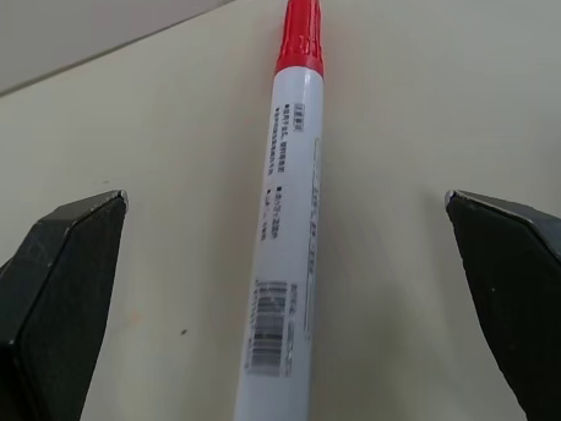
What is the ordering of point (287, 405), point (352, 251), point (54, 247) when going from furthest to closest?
1. point (352, 251)
2. point (287, 405)
3. point (54, 247)

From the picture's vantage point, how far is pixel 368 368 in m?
0.10

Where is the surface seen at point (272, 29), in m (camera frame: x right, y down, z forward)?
(-0.003, -0.057, 0.149)

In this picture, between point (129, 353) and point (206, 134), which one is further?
point (206, 134)

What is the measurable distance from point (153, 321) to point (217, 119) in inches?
2.26

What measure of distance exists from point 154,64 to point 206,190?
0.05 meters

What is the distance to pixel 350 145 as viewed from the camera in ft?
0.42

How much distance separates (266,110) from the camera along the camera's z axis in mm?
135

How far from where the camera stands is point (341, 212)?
12.1 cm

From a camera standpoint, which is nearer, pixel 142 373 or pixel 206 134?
pixel 142 373

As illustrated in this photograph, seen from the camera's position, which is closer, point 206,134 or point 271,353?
point 271,353

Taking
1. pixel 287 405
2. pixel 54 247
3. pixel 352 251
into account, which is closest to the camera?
pixel 54 247

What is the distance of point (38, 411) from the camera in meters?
0.06

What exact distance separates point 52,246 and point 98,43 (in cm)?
10.2

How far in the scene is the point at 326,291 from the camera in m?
0.11

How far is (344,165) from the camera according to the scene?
0.13 m

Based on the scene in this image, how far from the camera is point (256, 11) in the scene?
15.3 cm

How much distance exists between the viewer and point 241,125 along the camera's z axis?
13.3 cm

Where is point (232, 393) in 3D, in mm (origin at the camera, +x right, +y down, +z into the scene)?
(-10, 38, 103)

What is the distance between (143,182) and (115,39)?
2.22 inches

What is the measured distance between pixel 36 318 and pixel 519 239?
72 millimetres

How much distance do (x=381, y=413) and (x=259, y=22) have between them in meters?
0.12

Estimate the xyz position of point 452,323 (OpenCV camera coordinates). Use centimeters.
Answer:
(3.7, 2.4, 10.8)
